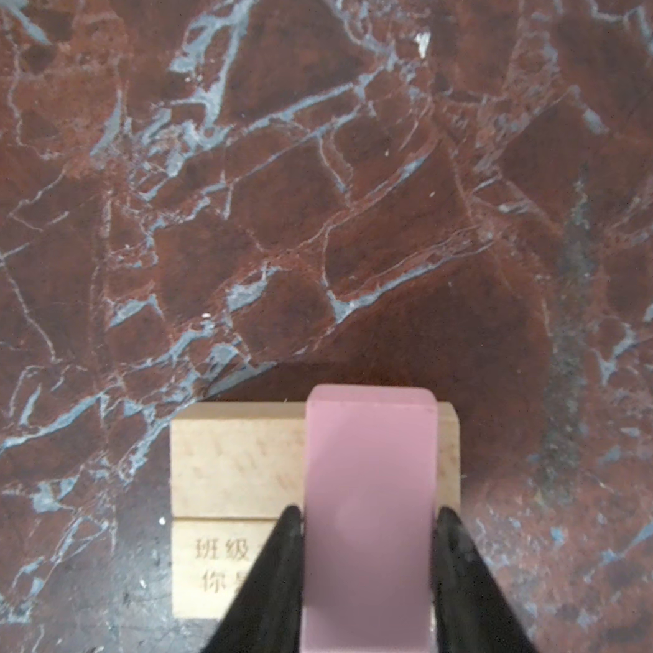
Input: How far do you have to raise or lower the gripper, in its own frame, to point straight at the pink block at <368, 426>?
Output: Up by 0.022 m.
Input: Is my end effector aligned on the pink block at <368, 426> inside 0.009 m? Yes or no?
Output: No.
